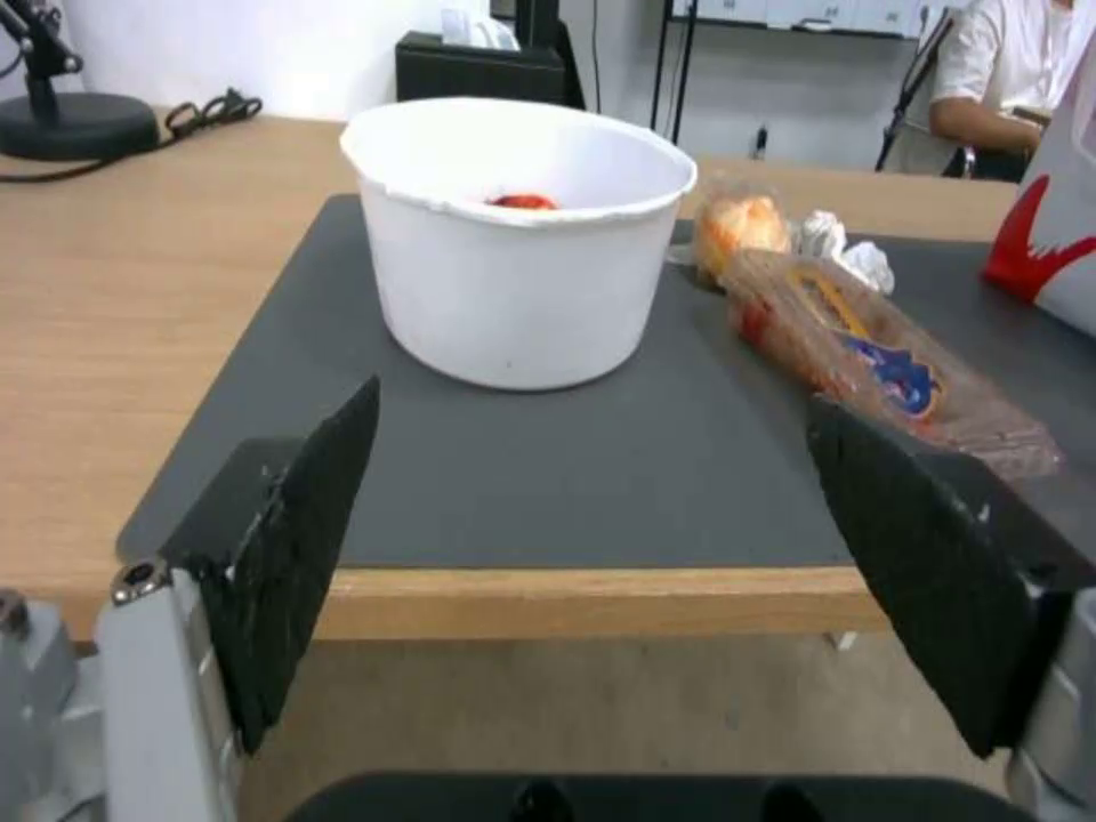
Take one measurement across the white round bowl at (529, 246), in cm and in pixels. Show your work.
True size ≈ 18.1 cm
Opposite edges: (367, 229), (661, 261)
Apparent size = √((661 - 367)² + (261 - 229)²) = 296 px
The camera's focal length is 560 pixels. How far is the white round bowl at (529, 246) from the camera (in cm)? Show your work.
Distance = focal length × true size / apparent size = 560 × 18.1 / 296 = 34.2 cm
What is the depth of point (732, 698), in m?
1.171
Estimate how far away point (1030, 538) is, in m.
0.081
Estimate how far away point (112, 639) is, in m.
0.067
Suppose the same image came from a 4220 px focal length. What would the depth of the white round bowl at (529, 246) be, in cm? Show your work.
Distance = focal length × true size / apparent size = 4220 × 18.1 / 296 = 258.0 cm
